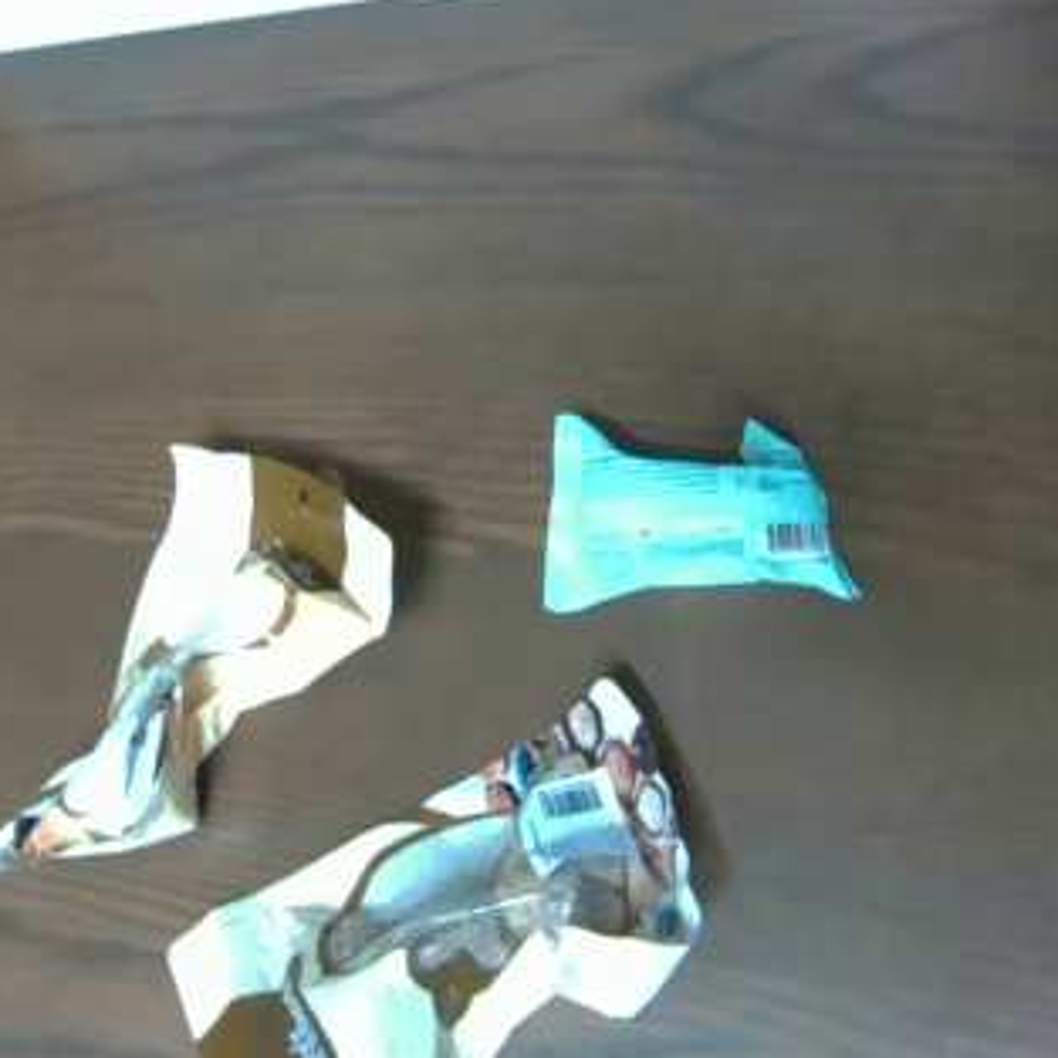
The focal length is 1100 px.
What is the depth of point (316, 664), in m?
0.489
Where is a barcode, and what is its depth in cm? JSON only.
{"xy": [572, 799], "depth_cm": 44.0}
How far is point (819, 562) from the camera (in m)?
0.429
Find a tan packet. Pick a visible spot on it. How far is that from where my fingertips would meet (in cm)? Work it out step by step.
Where the fingertips would meet: at (416, 873), depth ~ 9.5 cm
Tan packet: at (265, 586), depth ~ 47.6 cm
Ahead = object depth - fingertip depth = 47.6 - 9.5 = 38.1 cm
Right of the fingertips ~ -6.9 cm
Down from the fingertips ~ 1.0 cm
Straight-line distance = sqrt(ahead**2 + right**2 + down**2) = sqrt(38.1**2 + (-6.9)**2 + 1.0**2) = 38.7 cm
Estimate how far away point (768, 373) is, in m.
0.494
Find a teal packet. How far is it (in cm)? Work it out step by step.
Position in the image: (664, 522)
Edges: (552, 512), (826, 512)
Size in pixels = 826 - 552 = 274 px
Real size ~ 11.0 cm
Depth = focal length * real size / size in pixels = 1100 * 11.0 / 274 = 44.2 cm
